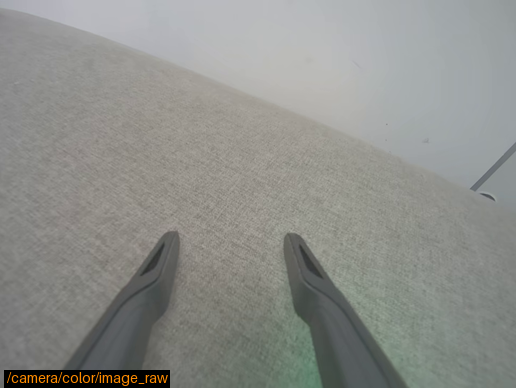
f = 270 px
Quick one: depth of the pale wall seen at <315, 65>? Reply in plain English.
The estimated depth of the pale wall seen at <315, 65> from the camera is 452 mm.
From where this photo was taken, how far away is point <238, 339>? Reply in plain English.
The camera sees point <238, 339> at a depth of 88 mm.
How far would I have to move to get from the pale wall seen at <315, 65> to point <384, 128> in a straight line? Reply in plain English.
The real-world distance between the pale wall seen at <315, 65> and point <384, 128> is approximately 157 mm.
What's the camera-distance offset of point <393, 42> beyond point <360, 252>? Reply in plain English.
Relative to point <360, 252>, point <393, 42> is further back by 260 mm.
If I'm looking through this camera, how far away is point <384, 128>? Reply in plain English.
Along the camera's viewing axis, point <384, 128> is 465 mm out.
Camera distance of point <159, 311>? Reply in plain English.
The image puts point <159, 311> at a depth of 80 mm.
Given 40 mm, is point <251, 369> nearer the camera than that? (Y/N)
N
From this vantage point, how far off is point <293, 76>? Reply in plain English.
The depth at point <293, 76> is 476 mm.
